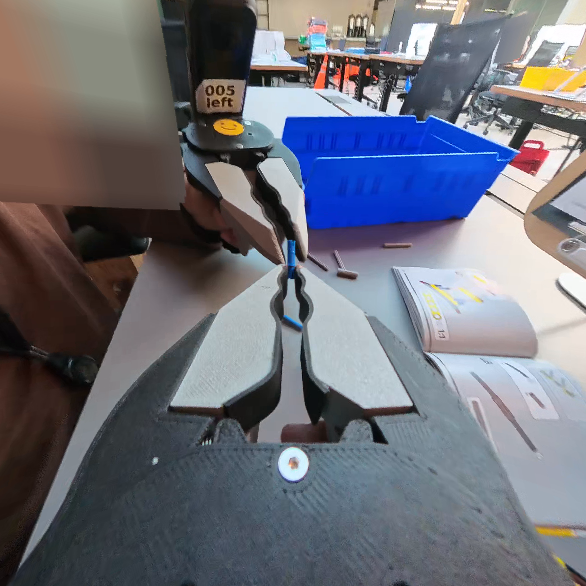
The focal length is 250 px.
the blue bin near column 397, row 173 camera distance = 12.7 inches
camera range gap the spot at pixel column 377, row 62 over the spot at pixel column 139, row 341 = 116.4 inches
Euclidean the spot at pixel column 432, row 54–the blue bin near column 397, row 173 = 65.1 inches
